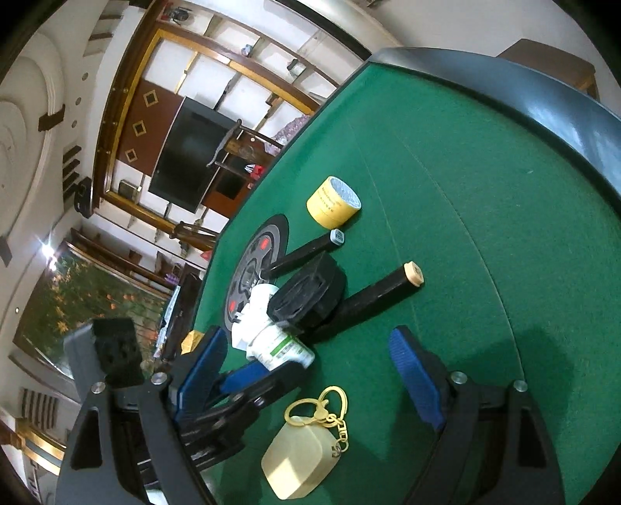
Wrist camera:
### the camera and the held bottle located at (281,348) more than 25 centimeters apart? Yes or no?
No

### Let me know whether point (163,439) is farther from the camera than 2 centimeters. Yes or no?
Yes

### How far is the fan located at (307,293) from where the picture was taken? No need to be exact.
Depth: 16 centimeters.

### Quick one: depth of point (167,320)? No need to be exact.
Somewhere near 184 centimeters.

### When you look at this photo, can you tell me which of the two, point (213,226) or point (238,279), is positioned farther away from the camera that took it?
Looks like point (213,226).

